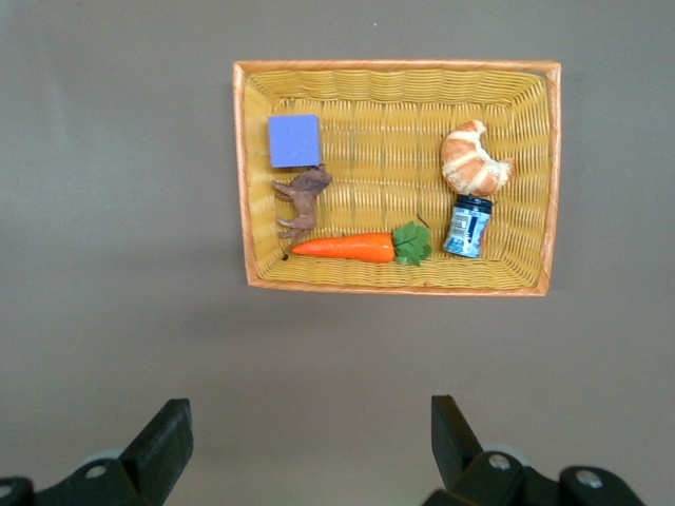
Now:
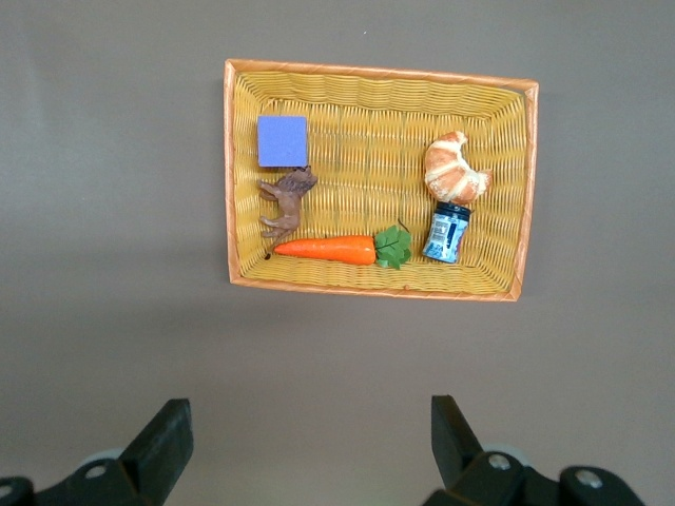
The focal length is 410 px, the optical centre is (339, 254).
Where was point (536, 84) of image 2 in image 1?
[558, 65]
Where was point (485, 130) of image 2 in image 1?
[505, 117]
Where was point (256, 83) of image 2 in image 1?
[266, 84]
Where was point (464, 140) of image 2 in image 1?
[483, 129]
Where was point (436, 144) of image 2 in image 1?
[453, 135]
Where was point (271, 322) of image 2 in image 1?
[292, 322]
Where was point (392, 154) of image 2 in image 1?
[408, 147]
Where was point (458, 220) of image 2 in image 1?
[479, 213]
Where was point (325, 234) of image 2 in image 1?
[342, 233]
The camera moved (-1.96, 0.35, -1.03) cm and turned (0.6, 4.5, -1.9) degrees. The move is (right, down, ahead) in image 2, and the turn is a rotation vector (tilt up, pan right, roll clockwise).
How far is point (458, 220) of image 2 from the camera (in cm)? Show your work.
In image 1: (479, 213)
Lens distortion: small
Without the rotation = (479, 213) rotated by (-0.6, -4.5, 1.9) degrees = (445, 222)
Shift in x = 445 - 458 = -13 px
Pixels from centre = 445 - 339 = 106 px
Depth = (focal length * move right - pixels from centre * move ahead) / shift = (410 * (-1.96) - 106 * (-1.03)) / (-13) = (-803.6 - (-109.18)) / (-13) = -694.42 / (-13) = 53.4 cm
